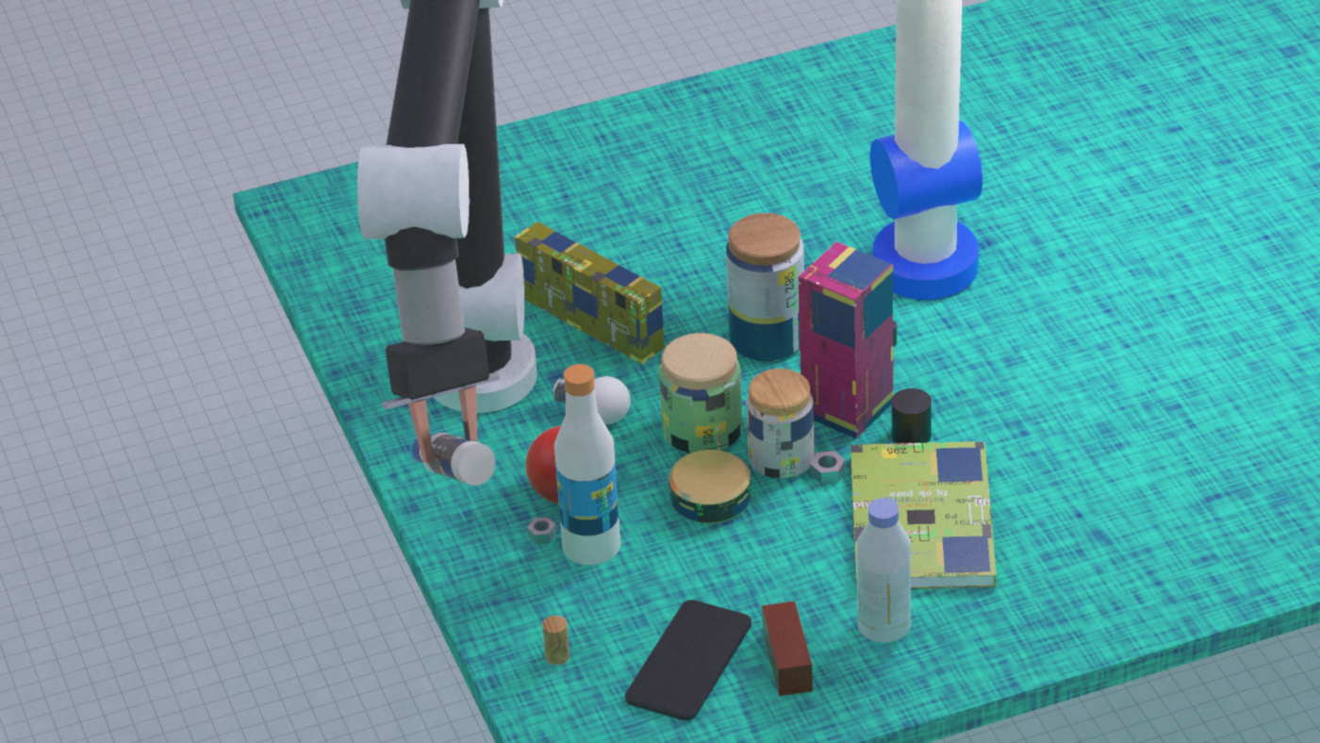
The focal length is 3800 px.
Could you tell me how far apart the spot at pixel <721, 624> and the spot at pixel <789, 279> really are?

approx. 0.44 meters

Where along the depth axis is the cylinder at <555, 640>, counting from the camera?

approx. 3.78 meters

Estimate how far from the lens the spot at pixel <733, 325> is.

approx. 4.14 meters

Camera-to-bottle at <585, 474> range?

approx. 3.84 meters

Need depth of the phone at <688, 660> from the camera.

approx. 3.79 meters

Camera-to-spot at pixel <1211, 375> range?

approx. 4.10 meters

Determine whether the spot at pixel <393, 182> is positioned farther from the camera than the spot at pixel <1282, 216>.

no

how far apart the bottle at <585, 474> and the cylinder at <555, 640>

approx. 0.17 meters

